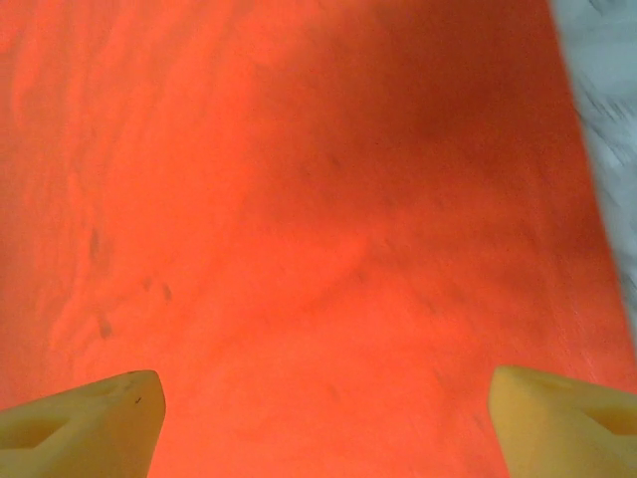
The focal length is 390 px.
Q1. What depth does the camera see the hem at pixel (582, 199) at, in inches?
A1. It's about 4.9 in away.

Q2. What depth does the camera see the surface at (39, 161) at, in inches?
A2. It's about 12.4 in away.

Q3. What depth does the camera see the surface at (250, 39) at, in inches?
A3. It's about 7.6 in away.

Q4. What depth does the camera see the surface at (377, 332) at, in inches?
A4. It's about 6.5 in away.

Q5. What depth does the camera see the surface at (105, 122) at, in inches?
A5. It's about 10.4 in away.

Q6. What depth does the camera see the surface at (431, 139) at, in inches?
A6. It's about 5.9 in away.

